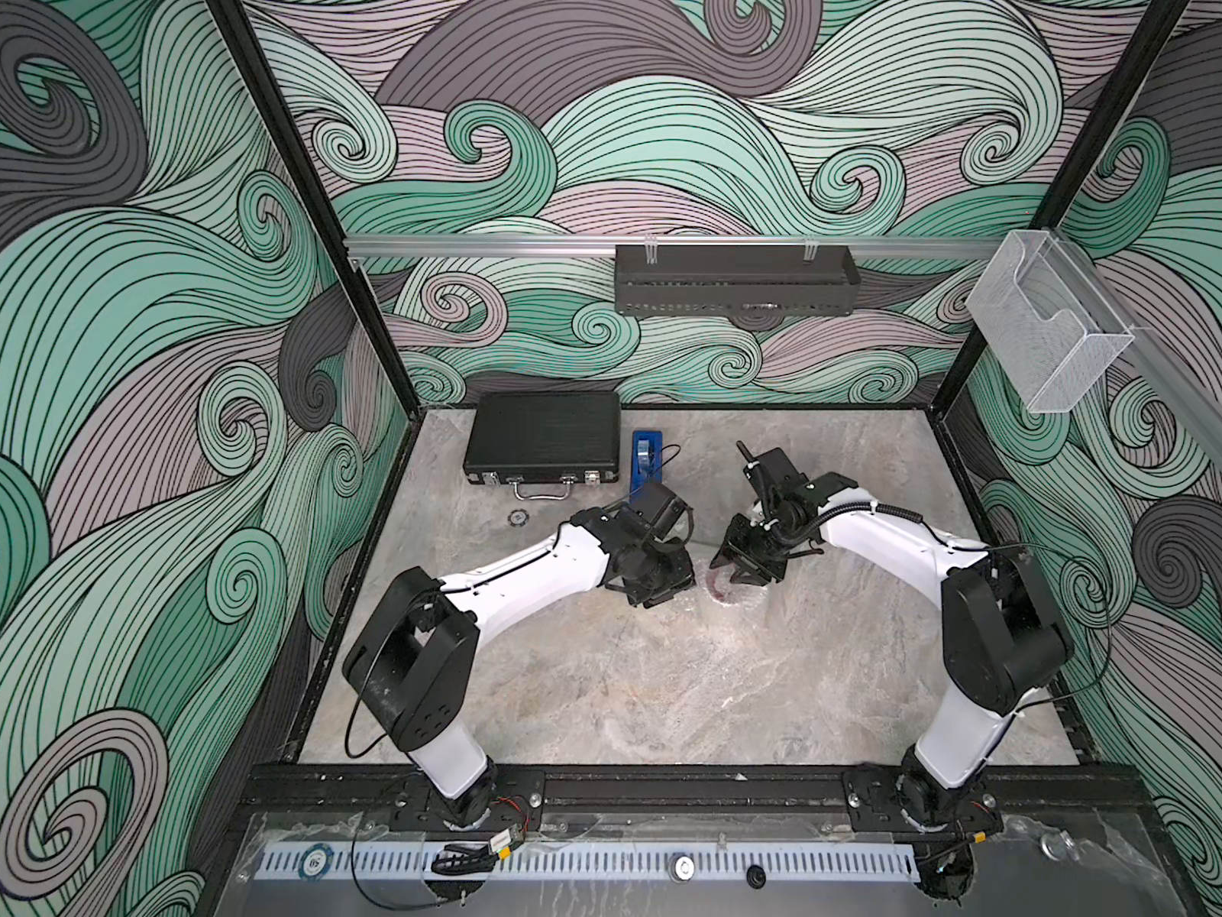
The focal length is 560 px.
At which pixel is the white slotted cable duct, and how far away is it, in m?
(520, 863), 0.711 m
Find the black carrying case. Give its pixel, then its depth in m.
(507, 442), 1.101 m
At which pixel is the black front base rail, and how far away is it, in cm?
(283, 798), 76.3 cm
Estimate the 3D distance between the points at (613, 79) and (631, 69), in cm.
2.8
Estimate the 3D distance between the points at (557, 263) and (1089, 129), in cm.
85.6
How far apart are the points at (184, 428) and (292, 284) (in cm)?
30.9
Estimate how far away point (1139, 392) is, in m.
0.775
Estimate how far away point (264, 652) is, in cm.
80.8
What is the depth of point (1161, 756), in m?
0.740
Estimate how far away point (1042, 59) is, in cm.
77.3
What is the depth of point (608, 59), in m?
0.786
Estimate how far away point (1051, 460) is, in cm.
94.2
